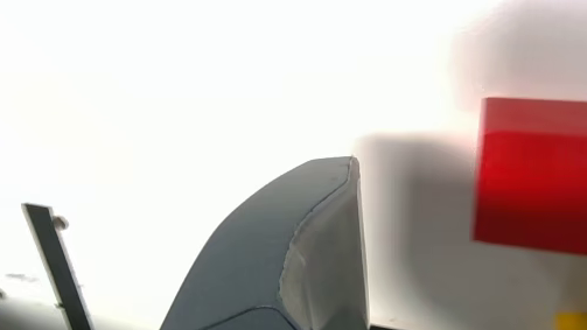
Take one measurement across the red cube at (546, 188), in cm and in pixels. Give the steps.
Real size ≈ 5.1 cm
Opposite edges: (539, 248), (557, 102)
Size in pixels = sqrt((557 - 539)^2 + (248 - 102)^2) = 147 px
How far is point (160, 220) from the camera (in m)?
0.239
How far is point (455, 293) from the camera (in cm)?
21.1
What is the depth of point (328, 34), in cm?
17.3
